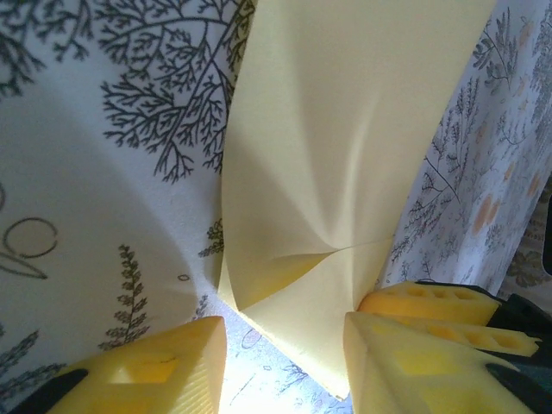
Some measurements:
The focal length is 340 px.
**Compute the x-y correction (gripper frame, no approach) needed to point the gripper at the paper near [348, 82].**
Move the gripper 0.018 m to the right and 0.062 m up.

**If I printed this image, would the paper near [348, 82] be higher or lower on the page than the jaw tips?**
In the image, the paper near [348, 82] appears higher than the jaw tips.

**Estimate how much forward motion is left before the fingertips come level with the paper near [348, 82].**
0.035 m or so.

